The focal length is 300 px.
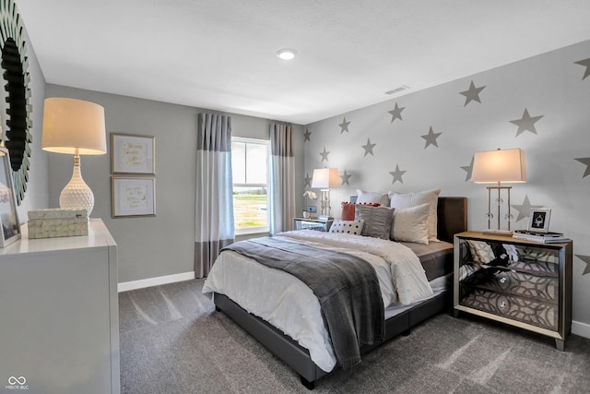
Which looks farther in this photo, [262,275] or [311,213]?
[311,213]

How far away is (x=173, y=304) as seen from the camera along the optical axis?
3.16m

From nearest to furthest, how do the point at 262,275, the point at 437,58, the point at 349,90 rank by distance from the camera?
the point at 262,275, the point at 437,58, the point at 349,90

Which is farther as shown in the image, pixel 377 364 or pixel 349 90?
pixel 349 90

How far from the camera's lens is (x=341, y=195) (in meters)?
4.59

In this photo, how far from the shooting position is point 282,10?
195 centimetres

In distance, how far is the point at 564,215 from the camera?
99.3 inches

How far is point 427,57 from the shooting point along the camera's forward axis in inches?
104

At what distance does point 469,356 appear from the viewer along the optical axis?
213 centimetres

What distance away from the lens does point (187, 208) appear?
4.09 metres

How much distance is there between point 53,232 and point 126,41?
176cm

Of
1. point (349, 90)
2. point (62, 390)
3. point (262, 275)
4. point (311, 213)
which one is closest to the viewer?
point (62, 390)

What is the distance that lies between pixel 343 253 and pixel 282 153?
2.84 m

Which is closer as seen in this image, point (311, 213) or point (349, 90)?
point (349, 90)

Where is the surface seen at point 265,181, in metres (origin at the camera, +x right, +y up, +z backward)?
(-0.49, 0.26, -4.87)

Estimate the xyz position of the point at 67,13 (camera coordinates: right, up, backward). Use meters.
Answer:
(-1.50, 1.21, -1.96)

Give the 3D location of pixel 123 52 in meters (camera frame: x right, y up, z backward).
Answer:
(-1.44, 1.21, -2.49)

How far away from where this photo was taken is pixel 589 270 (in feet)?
7.93

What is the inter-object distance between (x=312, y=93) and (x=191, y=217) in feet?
7.54

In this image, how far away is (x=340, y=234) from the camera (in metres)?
3.14

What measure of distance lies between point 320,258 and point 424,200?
1.62 m

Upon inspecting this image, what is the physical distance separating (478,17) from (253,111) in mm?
2959

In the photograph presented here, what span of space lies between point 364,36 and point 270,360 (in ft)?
8.17
